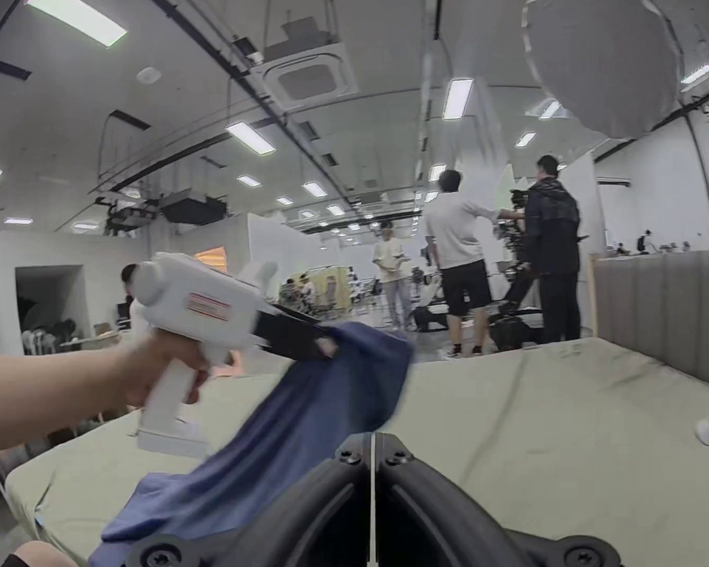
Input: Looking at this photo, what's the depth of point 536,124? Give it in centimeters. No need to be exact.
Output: 669 centimeters
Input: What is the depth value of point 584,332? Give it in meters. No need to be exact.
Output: 2.60 meters
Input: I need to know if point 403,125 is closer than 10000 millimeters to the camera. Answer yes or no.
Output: yes
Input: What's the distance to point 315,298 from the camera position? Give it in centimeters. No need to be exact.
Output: 772 centimeters
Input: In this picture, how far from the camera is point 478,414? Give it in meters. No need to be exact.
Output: 0.67 meters
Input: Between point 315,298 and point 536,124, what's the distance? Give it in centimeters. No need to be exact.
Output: 776 centimeters
